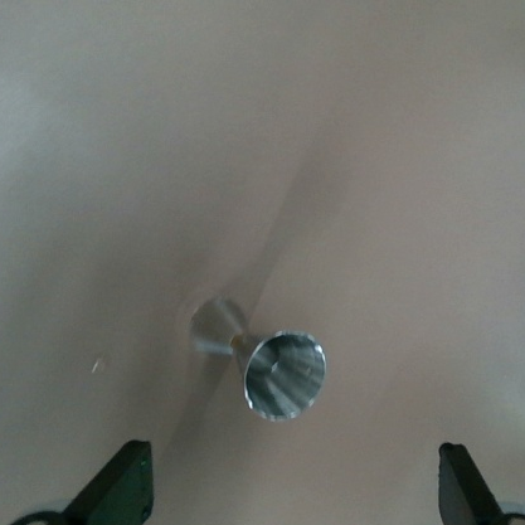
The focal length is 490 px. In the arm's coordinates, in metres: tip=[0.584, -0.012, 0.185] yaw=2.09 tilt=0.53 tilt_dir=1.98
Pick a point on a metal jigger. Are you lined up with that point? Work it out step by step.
Metal jigger: at (281, 365)
Spot straight below the gripper: (170, 326)
Error right in the image ≈ 0.043 m
Error up in the image ≈ -0.011 m
Image right, in the arm's axes = (cos(yaw), sin(yaw)) = (cos(2.09), sin(2.09)) = (-0.496, 0.868)
Image up, in the arm's axes = (-sin(yaw), cos(yaw)) = (-0.868, -0.496)
Move = error right × image right + error up × image up = 0.043 × (-0.496, 0.868) + (-0.011) × (-0.868, -0.496) = (-0.012, 0.043) m
Target = tip + move = (0.584, -0.012) + (-0.012, 0.043) = (0.572, 0.031) m
Length of the move = √((-0.012)² + 0.043²) = 0.045 m
Lined up (within 0.02 m)? 0.045 ≥ 0.02, so no
